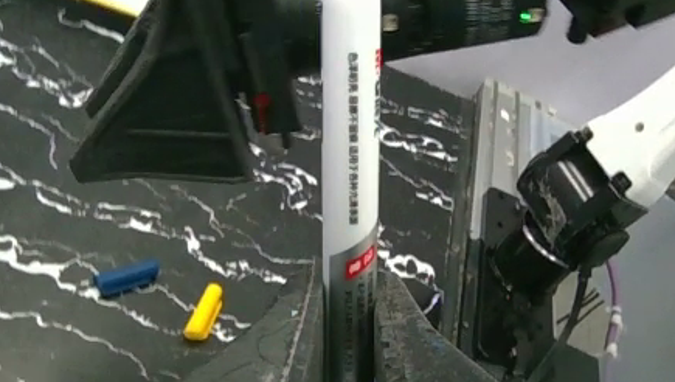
Q1. Distance of point [425, 357] from the lens?
A1. approx. 0.093 m

Q2. Distance of point [128, 17] from the lens?
A2. approx. 0.629 m

Q3. Distance of point [84, 365] from the lens?
A3. approx. 0.400 m

Q4. Distance of point [623, 339] from the lens?
A4. approx. 0.585 m

Q5. Distance of point [183, 103] from the lens?
A5. approx. 0.260 m

Q6. Distance of point [267, 229] from the lens?
A6. approx. 0.523 m

Q7. Depth reading at point [75, 111]?
A7. approx. 0.532 m

